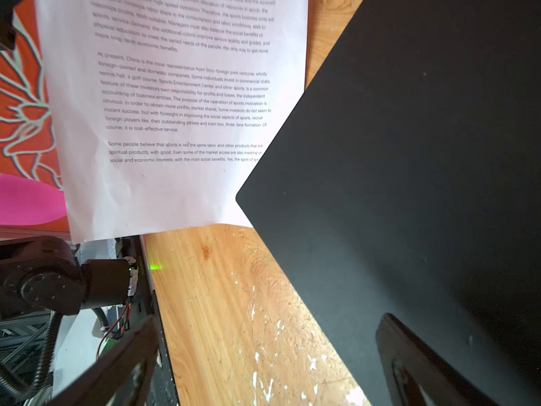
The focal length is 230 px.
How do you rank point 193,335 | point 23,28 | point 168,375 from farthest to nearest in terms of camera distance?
1. point 23,28
2. point 168,375
3. point 193,335

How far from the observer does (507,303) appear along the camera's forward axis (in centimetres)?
10.8

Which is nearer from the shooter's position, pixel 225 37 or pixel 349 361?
pixel 349 361

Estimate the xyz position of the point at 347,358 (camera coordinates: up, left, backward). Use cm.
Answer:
(-9.2, -4.9, -14.8)

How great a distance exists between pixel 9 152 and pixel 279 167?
56.2 centimetres

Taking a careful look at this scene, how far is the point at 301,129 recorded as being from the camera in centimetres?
20.1

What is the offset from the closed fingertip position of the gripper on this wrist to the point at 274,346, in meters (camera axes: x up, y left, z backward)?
(-0.060, -0.005, -0.089)

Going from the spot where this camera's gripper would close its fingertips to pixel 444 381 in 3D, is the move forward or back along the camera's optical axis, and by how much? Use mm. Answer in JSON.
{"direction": "back", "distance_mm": 33}

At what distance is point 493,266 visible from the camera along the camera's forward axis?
0.113m

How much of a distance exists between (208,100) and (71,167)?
124mm

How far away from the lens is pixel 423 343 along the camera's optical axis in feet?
0.251

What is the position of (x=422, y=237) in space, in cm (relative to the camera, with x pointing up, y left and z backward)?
(-1.8, -8.8, -13.3)

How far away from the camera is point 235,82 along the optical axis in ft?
0.679

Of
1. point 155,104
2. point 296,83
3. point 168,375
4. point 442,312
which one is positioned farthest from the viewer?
point 168,375

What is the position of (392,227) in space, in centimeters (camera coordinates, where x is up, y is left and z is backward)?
(-1.4, -7.6, -14.3)

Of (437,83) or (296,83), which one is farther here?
(296,83)

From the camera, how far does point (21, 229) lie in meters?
0.443

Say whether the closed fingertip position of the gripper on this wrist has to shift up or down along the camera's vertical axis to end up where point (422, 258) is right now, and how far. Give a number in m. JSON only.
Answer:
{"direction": "up", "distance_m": 0.018}

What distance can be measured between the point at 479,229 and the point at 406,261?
3.8 cm

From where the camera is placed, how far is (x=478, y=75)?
0.127 m

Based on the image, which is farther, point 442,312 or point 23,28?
point 23,28

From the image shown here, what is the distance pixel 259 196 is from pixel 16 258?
267mm

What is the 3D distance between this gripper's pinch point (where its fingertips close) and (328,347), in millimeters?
87

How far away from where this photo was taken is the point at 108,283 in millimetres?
316

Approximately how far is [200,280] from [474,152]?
25.8cm

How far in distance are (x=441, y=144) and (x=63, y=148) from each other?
0.884 ft

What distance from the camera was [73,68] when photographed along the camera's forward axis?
16.9 centimetres
